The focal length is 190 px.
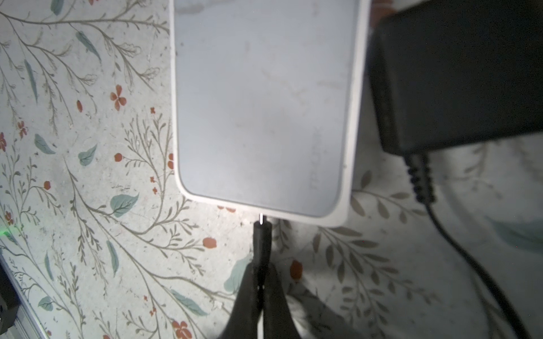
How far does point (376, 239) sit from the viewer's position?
7.7 centimetres

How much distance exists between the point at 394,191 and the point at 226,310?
0.344 ft

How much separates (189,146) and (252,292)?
5.8cm

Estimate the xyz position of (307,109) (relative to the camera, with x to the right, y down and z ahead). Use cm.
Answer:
(1.5, -1.7, 6.1)

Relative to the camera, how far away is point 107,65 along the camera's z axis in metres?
0.121

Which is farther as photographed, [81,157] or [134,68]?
[81,157]

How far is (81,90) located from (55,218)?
0.113 metres

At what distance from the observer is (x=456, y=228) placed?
0.067m

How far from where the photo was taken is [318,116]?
0.197 feet

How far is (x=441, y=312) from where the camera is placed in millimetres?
72

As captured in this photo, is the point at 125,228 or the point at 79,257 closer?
the point at 125,228

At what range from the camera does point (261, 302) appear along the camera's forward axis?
74 millimetres

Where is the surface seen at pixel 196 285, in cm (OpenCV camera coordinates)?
(-4.0, 6.8, 11.5)

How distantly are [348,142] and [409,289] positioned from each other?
0.064m

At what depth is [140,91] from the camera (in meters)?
0.113

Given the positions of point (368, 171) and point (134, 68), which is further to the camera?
point (134, 68)

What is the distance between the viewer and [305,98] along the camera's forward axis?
0.200ft

